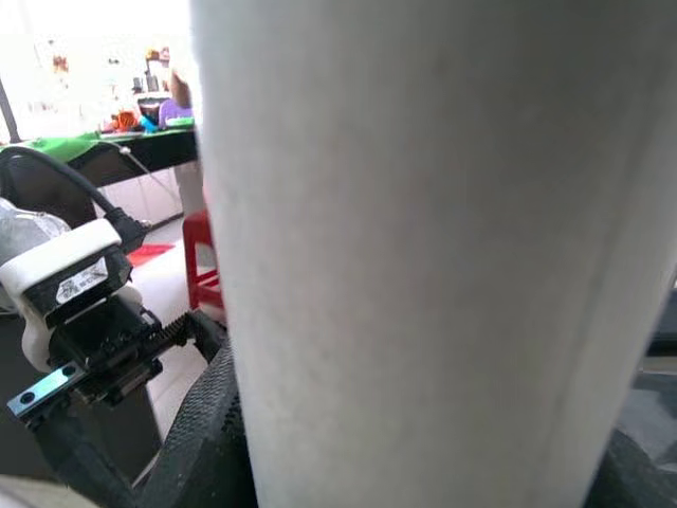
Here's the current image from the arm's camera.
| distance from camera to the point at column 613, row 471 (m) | 0.06 |
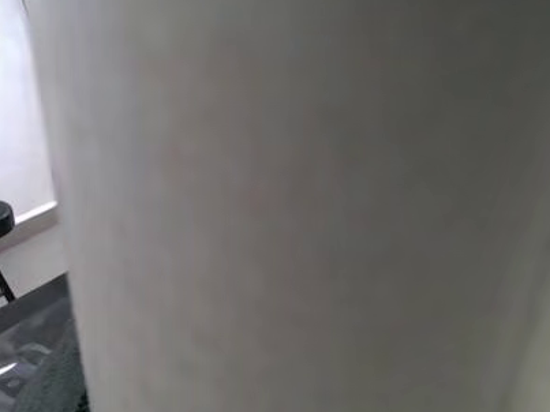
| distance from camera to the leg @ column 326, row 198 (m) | 0.05 |
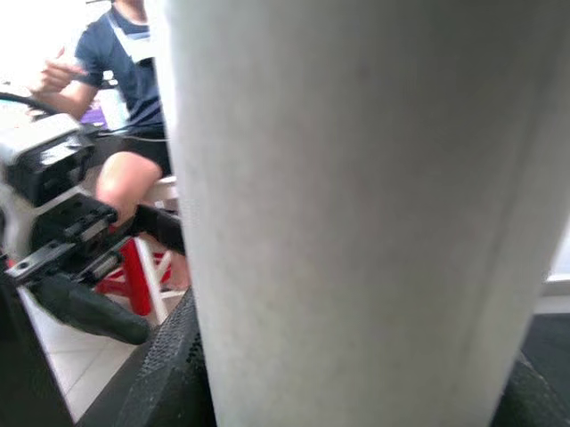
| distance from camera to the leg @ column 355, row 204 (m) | 0.05 |
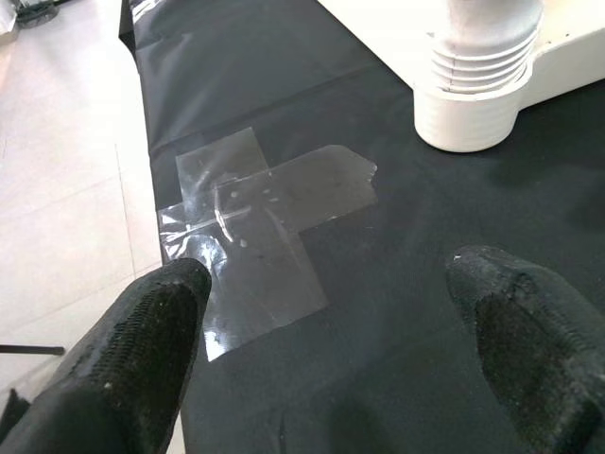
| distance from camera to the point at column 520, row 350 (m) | 0.07 |
